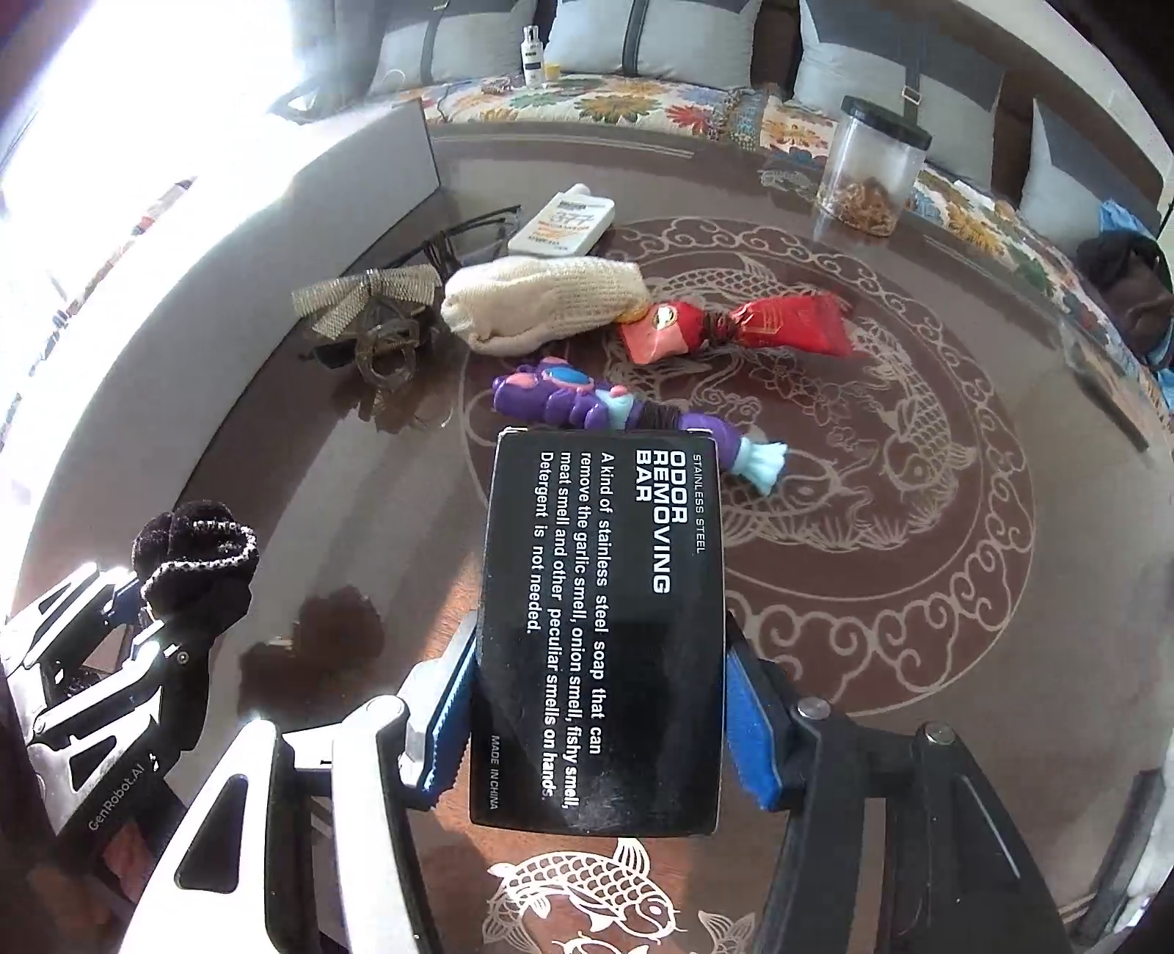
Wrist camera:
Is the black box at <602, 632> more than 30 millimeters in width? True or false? True.
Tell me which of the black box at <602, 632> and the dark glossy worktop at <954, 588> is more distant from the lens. The dark glossy worktop.
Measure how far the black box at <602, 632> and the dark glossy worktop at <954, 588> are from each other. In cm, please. Approx. 19.2 centimeters.
